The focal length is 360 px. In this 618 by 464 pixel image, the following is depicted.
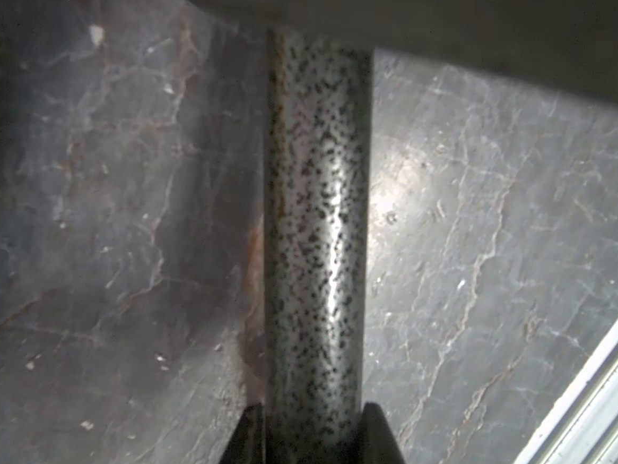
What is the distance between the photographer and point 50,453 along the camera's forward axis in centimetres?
11.6

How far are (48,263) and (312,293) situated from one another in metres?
0.084

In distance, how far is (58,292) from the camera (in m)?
0.107

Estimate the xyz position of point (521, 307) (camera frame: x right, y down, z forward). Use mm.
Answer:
(86, 29, 145)

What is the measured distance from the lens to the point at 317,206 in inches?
2.74

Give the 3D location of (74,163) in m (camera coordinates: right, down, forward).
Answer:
(-0.066, -0.018, 0.100)

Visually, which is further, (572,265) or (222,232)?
(572,265)

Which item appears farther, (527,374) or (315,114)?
(527,374)

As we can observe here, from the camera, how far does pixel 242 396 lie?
127mm

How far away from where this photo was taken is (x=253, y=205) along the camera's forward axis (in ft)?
0.372

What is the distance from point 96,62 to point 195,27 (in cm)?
2.8

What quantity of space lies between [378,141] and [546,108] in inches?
2.53

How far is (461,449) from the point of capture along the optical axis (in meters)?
0.154

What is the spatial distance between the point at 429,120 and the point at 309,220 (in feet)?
0.238

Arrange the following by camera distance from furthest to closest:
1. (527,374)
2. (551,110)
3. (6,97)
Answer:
1. (527,374)
2. (551,110)
3. (6,97)

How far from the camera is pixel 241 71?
0.105 metres

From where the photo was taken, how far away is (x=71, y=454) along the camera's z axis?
118 millimetres
